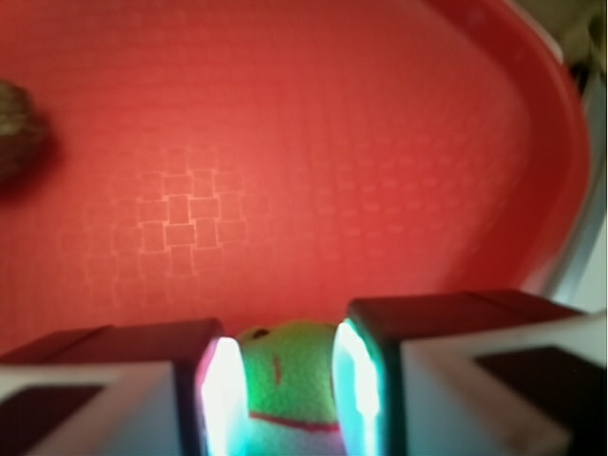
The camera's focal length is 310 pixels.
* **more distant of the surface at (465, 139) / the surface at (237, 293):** surface at (465, 139)
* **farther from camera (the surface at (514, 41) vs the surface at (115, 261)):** surface at (514, 41)
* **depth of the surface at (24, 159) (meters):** 0.095
